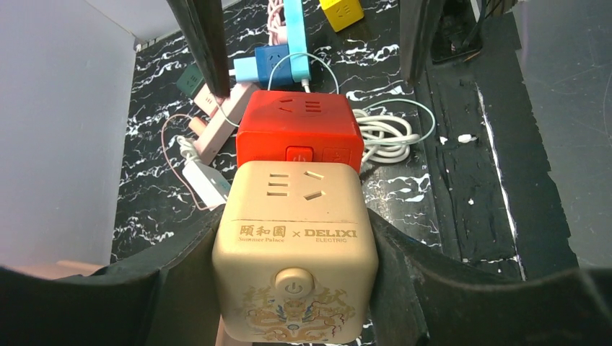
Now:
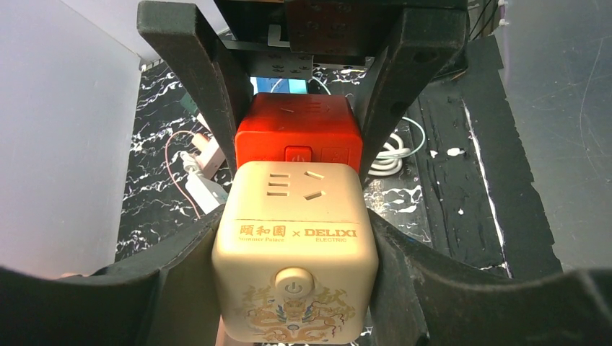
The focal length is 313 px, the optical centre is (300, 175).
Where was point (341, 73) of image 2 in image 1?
[346, 53]
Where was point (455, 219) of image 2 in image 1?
[465, 209]
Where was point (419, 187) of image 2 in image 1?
[427, 176]
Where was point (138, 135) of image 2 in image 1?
[133, 119]
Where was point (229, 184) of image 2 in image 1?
[228, 171]
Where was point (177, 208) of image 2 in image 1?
[174, 195]
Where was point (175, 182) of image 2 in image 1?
[172, 167]
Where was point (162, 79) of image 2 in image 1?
[157, 60]
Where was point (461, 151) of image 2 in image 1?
[473, 138]
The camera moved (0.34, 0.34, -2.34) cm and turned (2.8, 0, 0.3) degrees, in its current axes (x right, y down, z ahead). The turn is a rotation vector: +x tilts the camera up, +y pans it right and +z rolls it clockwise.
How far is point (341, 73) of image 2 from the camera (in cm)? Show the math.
Same point in image 1: (346, 53)
Lens distortion: small
Corrected for the turn = (346, 53) rotated by (-2.8, 0, -0.3) degrees = (345, 70)
Disparity in x = 345 - 341 = 4 px, too small to triangulate
Depth ~ 59.6 cm
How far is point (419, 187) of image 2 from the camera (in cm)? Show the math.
Same point in image 1: (427, 176)
Lens distortion: small
Corrected for the turn = (427, 176) rotated by (-2.8, 0, -0.3) degrees = (427, 191)
Disparity in x = 427 - 419 = 8 px, too small to triangulate
Depth ~ 47.1 cm
